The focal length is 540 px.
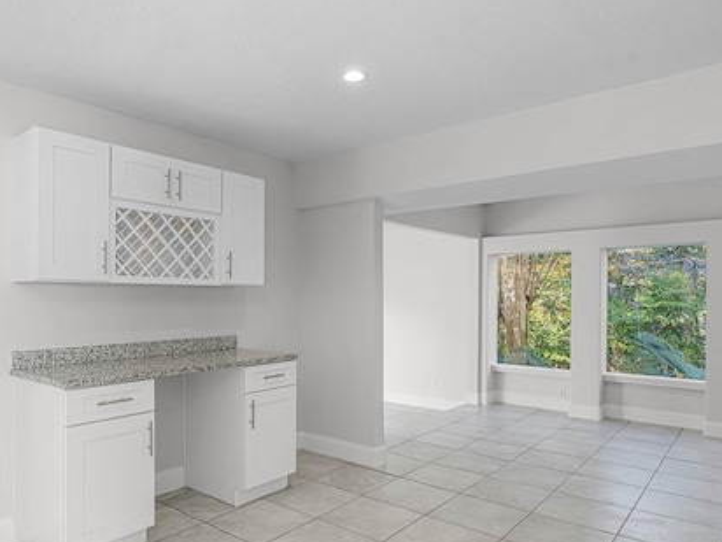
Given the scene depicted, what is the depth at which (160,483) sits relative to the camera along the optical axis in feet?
11.1

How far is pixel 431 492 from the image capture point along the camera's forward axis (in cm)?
355

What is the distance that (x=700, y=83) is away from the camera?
2.88m

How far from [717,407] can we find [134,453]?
204 inches

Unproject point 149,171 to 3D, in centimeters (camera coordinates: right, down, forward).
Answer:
(-124, -58, 308)

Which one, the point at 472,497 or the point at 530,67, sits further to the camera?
the point at 472,497

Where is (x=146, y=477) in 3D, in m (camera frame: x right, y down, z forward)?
(-1.11, 1.07, 2.63)

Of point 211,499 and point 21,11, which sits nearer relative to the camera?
point 21,11

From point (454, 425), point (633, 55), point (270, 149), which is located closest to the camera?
point (633, 55)

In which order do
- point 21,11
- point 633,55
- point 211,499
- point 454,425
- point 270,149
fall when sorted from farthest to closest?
point 454,425 > point 270,149 > point 211,499 > point 633,55 > point 21,11

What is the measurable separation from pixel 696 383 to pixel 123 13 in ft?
19.2

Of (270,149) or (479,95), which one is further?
(270,149)

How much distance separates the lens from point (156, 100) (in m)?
3.10

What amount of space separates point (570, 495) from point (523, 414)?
2.47 meters

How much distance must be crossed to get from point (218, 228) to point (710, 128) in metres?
2.79

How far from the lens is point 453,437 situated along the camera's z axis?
16.2ft

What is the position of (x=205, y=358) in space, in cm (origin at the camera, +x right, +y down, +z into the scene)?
(-99, 56, 332)

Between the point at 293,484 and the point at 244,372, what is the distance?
3.12 feet

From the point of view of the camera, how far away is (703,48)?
2.65 meters

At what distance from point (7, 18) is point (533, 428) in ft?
17.0

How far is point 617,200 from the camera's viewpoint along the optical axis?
5.87 m

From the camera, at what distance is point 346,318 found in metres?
4.31

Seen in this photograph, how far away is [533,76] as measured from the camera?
9.53 ft
